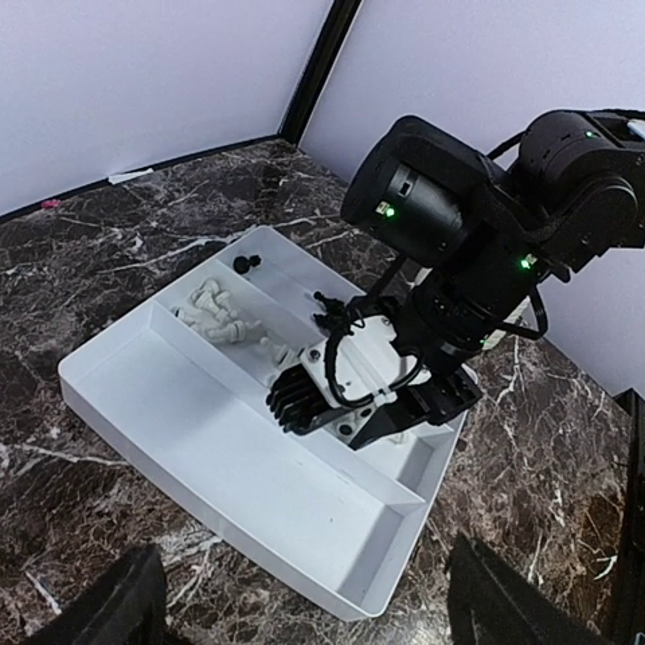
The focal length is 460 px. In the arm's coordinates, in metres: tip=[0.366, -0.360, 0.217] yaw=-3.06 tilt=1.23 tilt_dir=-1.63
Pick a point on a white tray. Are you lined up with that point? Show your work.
White tray: pixel (327, 516)
Going straight down, the gripper lands at: (186, 639)
Gap right in the image ≈ 0.092 m
Gap up in the image ≈ 0.097 m
Image right, in the arm's axes = (cos(yaw), sin(yaw)) = (cos(-3.06), sin(-3.06)) = (-0.997, -0.082)
Image up, in the arm's axes = (-sin(yaw), cos(yaw)) = (0.082, -0.997)
Move = gap right × image right + gap up × image up = 0.092 × (-0.997, -0.082) + 0.097 × (0.082, -0.997) = (-0.084, -0.104) m
Target = tip + move = (0.366, -0.360) + (-0.084, -0.104) = (0.282, -0.464) m
Distance to move = √((-0.084)² + (-0.104)²) = 0.134 m
Lined up (within 0.02 m)? 0.134 ≥ 0.02, so no
